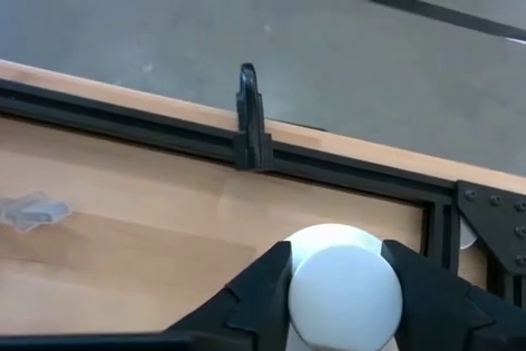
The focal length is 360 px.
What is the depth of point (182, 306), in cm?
23.4
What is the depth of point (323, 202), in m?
0.272
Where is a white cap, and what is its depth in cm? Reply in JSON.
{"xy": [346, 288], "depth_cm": 8.4}
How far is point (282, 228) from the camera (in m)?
0.261
